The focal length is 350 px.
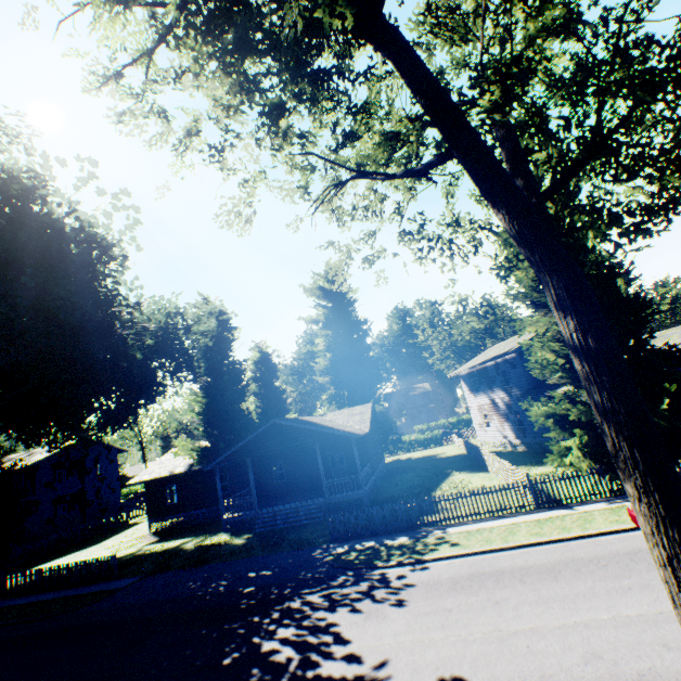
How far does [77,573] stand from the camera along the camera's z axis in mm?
18844

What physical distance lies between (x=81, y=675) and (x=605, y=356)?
15.5m

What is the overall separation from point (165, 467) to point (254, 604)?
22.7 m

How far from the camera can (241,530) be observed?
23212 millimetres

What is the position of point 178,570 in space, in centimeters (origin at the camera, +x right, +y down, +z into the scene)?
(-831, 1182, 1760)

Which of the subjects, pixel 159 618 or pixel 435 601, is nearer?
pixel 435 601

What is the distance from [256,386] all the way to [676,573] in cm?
4169

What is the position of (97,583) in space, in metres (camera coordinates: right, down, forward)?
(-12.86, 12.88, 18.12)

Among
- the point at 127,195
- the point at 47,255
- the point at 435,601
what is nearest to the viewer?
the point at 435,601

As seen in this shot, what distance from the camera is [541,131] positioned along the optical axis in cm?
558

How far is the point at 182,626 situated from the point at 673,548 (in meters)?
14.2

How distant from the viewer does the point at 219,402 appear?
3170cm

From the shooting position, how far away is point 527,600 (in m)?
8.96

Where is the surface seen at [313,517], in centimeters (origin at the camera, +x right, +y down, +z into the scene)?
(-174, 1152, 2238)

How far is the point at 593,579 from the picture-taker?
922cm

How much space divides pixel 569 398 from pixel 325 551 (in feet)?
41.0

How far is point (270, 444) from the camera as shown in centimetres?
2391

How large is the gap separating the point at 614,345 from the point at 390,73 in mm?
6221

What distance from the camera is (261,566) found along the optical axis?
607 inches

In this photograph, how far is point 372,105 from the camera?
8.13m

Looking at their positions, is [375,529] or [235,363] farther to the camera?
[235,363]

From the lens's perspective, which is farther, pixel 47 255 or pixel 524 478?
pixel 47 255

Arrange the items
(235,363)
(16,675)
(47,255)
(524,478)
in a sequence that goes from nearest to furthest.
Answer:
(16,675), (524,478), (47,255), (235,363)
